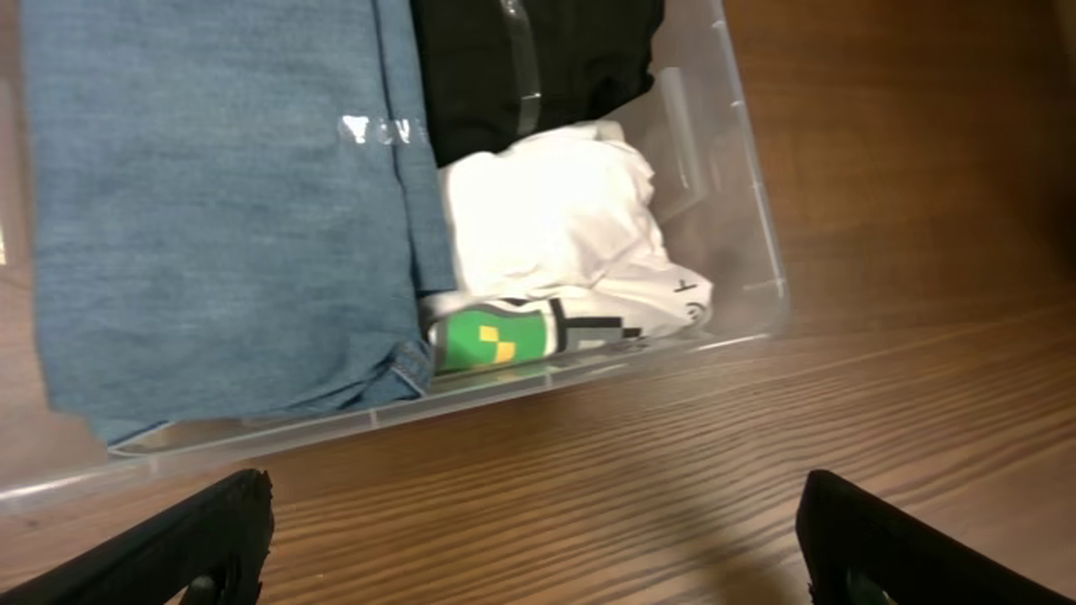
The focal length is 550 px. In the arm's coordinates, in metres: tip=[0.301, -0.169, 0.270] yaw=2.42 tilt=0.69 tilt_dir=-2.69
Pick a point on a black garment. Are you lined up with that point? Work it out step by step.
Black garment: pixel (592, 34)
Going straight down, the gripper lands at: (403, 423)
Error right in the image ≈ 0.082 m
Error up in the image ≈ 0.221 m
Image right, in the arm's axes = (cos(yaw), sin(yaw)) = (cos(2.42), sin(2.42)) = (-0.751, 0.661)
Image up, in the arm's axes = (-sin(yaw), cos(yaw)) = (-0.661, -0.751)
Move = error right × image right + error up × image up = 0.082 × (-0.751, 0.661) + 0.221 × (-0.661, -0.751) = (-0.208, -0.112) m
Target = tip + move = (0.301, -0.169) + (-0.208, -0.112) = (0.093, -0.281) m
Distance to move = √((-0.208)² + (-0.112)²) = 0.236 m
Lined up (within 0.02 m)? 0.236 ≥ 0.02, so no
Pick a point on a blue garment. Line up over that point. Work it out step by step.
Blue garment: pixel (244, 251)
Going straight down, the gripper lands at: (403, 423)
Error right in the image ≈ -0.082 m
Error up in the image ≈ 0.078 m
Image right, in the arm's axes = (cos(yaw), sin(yaw)) = (cos(2.42), sin(2.42)) = (-0.751, 0.661)
Image up, in the arm's axes = (-sin(yaw), cos(yaw)) = (-0.661, -0.751)
Move = error right × image right + error up × image up = -0.082 × (-0.751, 0.661) + 0.078 × (-0.661, -0.751) = (0.010, -0.113) m
Target = tip + move = (0.301, -0.169) + (0.010, -0.113) = (0.311, -0.282) m
Distance to move = √(0.010² + (-0.113)²) = 0.113 m
Already lined up (within 0.02 m)? 0.113 ≥ 0.02, so no
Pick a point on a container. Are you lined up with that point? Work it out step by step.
Container: pixel (685, 123)
Going straight down, the gripper lands at: (403, 423)
Error right in the image ≈ 0.155 m
Error up in the image ≈ 0.190 m
Image right, in the arm's axes = (cos(yaw), sin(yaw)) = (cos(2.42), sin(2.42)) = (-0.751, 0.661)
Image up, in the arm's axes = (-sin(yaw), cos(yaw)) = (-0.661, -0.751)
Move = error right × image right + error up × image up = 0.155 × (-0.751, 0.661) + 0.190 × (-0.661, -0.751) = (-0.242, -0.040) m
Target = tip + move = (0.301, -0.169) + (-0.242, -0.040) = (0.059, -0.209) m
Distance to move = √((-0.242)² + (-0.040)²) = 0.245 m
Lined up (within 0.02 m)? 0.245 ≥ 0.02, so no
